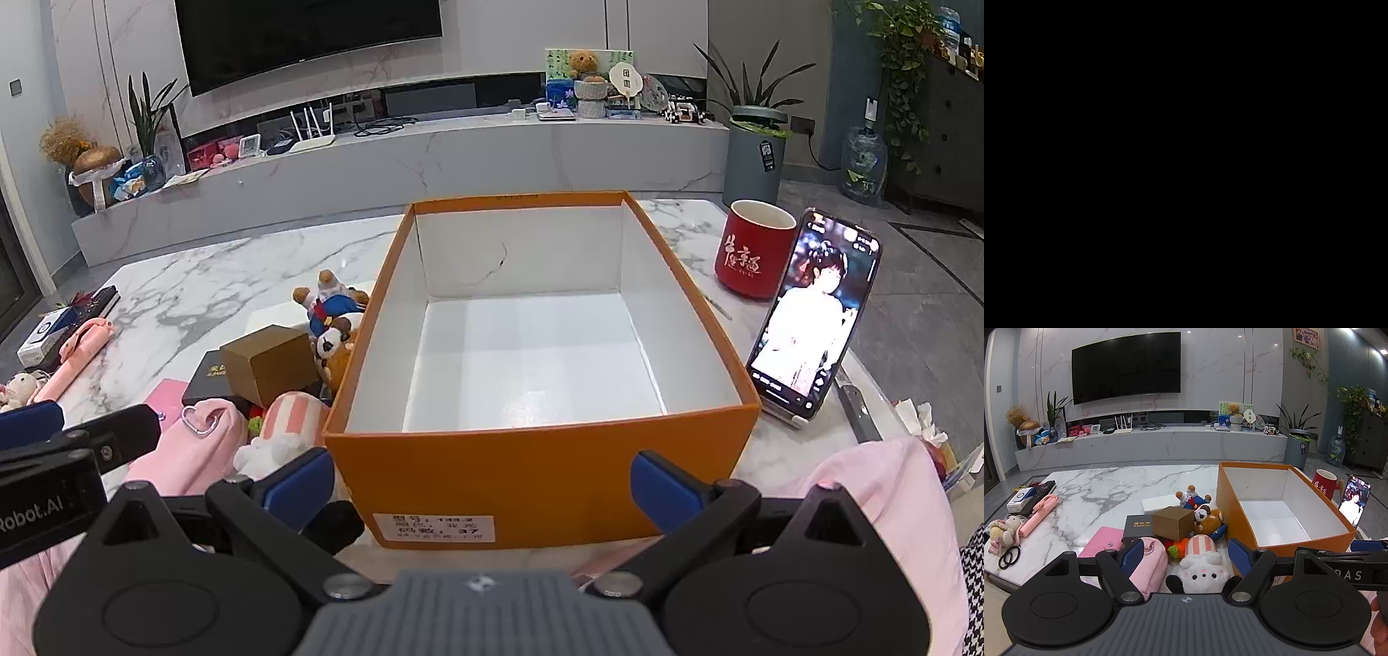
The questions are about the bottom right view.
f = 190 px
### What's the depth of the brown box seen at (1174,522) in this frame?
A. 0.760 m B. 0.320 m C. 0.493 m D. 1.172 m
B

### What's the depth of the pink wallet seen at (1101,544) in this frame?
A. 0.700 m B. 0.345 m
B

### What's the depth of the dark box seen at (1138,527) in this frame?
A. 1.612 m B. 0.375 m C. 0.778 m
B

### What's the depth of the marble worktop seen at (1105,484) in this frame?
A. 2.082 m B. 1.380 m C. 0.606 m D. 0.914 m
C

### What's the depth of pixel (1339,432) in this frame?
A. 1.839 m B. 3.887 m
A

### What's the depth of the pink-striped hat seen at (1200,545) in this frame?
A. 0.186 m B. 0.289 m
B

